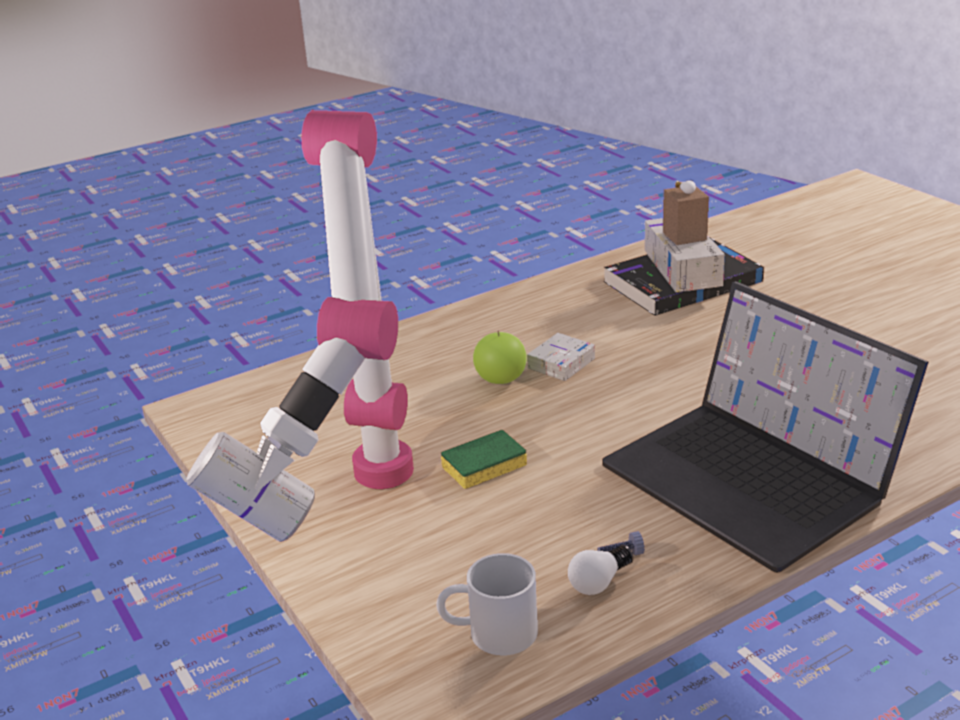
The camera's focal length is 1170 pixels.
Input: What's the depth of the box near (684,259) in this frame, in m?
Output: The camera is 1.98 metres from the box near (684,259).
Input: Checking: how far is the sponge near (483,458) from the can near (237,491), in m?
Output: roughly 0.48 metres
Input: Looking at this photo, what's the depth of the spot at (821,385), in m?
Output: It's roughly 1.57 metres from the lens.
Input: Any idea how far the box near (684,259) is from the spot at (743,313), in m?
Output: ~0.34 metres
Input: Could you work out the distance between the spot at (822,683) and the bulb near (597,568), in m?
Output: 1.31 metres or so.
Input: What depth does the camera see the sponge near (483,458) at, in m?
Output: About 1.62 metres from the camera.
